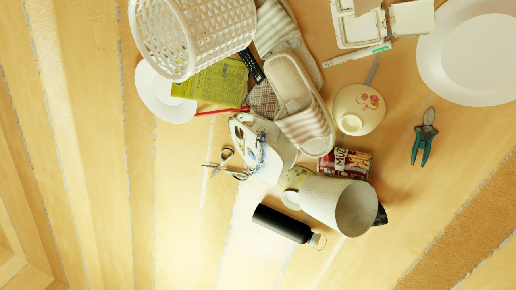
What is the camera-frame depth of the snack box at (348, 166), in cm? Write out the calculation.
Edge pixels: (317, 159), (370, 169)
Real size parallel to the image plane ~ 12.9 cm
Size in pixels = sqrt((370 - 317)**2 + (169 - 159)**2) = 54 px
Focal length ~ 370 px
Depth = focal length * real size / size in pixels = 370 * 12.9 / 54 = 88.4 cm
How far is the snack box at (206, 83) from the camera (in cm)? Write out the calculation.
Edge pixels: (172, 83), (245, 98)
Real size parallel to the image plane ~ 17.9 cm
Size in pixels = sqrt((245 - 172)**2 + (98 - 83)**2) = 75 px
Depth = focal length * real size / size in pixels = 370 * 17.9 / 75 = 88.3 cm
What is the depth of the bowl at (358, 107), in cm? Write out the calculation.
Edge pixels: (332, 110), (386, 110)
Real size parallel to the image plane ~ 11.8 cm
Size in pixels = 386 - 332 = 54 px
Depth = focal length * real size / size in pixels = 370 * 11.8 / 54 = 80.9 cm
